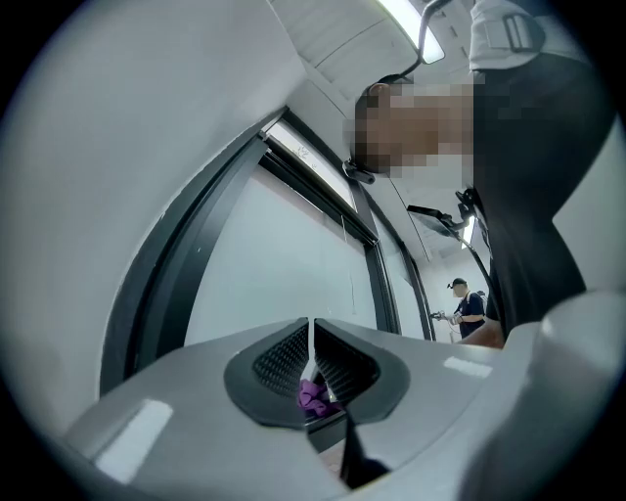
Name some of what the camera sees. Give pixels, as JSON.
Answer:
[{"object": "small purple scrap", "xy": [313, 396]}]

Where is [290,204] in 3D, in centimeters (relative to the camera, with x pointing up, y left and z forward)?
(18.7, 9.8, 58.3)

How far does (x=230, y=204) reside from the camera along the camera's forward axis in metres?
0.291

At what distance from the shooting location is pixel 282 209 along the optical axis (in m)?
0.533

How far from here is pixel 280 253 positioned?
44.6 cm

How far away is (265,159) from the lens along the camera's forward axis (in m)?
0.498

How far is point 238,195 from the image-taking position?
31.3 centimetres

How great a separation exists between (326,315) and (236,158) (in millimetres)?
573

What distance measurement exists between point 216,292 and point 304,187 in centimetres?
52.7

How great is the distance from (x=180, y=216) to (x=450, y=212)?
11.321ft

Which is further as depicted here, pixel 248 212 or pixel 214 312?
pixel 248 212

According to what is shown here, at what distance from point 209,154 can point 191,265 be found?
0.250 m

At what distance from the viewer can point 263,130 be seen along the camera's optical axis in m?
0.526

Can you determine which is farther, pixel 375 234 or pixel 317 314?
pixel 375 234

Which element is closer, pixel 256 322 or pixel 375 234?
pixel 256 322

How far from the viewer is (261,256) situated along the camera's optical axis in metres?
0.391

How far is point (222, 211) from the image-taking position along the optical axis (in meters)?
0.270

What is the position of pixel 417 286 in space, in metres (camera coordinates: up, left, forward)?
(-0.690, -1.946, 2.420)
